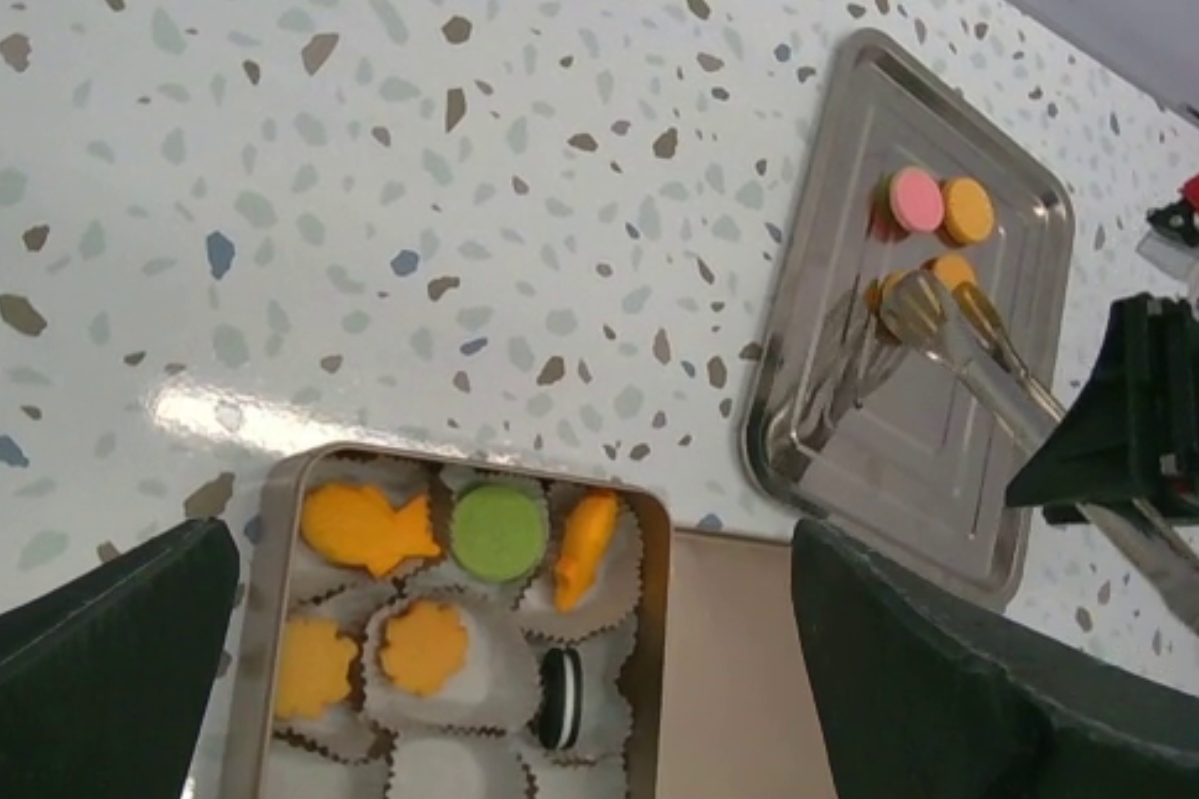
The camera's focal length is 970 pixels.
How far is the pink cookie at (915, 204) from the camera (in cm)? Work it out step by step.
Real span ≈ 4.6 cm
Edges: (915, 166), (915, 231)
Apparent span = 231 − 166 = 65 px
Distance from the camera = focal length × real span ÷ apparent span = 970 × 4.6 ÷ 65 = 68.6 cm
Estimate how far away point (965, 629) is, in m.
0.096
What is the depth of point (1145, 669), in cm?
73.1
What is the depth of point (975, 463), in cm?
66.9
